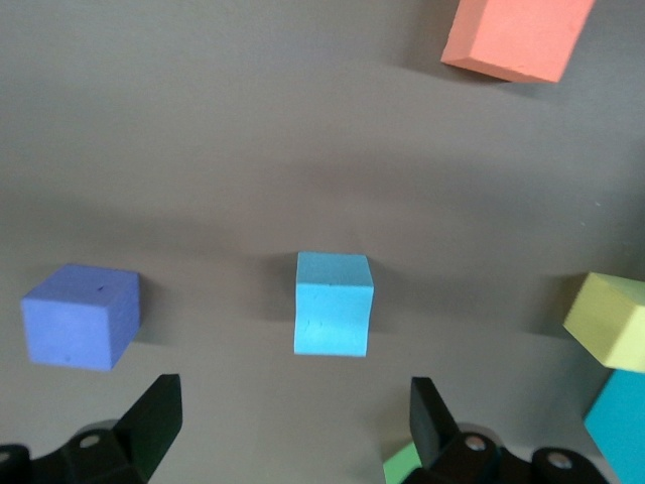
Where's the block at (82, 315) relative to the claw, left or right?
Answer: left
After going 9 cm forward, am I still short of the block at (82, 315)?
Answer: yes
